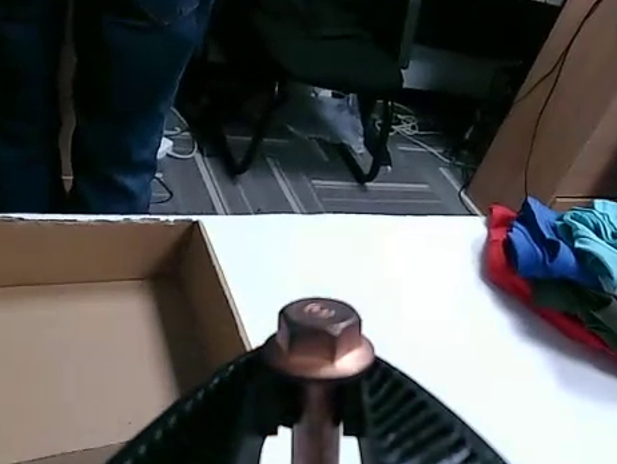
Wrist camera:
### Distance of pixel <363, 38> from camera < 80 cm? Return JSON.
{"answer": false}

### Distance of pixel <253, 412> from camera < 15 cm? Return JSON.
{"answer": true}

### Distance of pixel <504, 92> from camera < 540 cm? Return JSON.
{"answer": true}

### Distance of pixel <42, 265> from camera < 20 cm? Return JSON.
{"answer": false}

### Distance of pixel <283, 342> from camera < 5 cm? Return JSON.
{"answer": false}

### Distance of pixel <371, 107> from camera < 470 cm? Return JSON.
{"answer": true}

